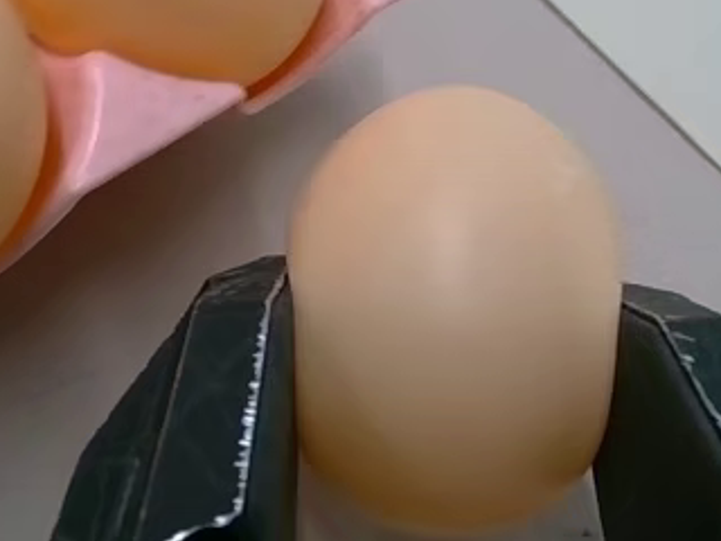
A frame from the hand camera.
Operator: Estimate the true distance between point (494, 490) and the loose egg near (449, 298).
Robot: Approximately 18 mm
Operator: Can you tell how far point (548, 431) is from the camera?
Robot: Approximately 78 mm
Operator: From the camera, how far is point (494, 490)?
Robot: Approximately 79 mm
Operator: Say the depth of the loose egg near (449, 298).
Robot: Approximately 77 mm
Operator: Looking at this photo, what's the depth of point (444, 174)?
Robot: Approximately 83 mm
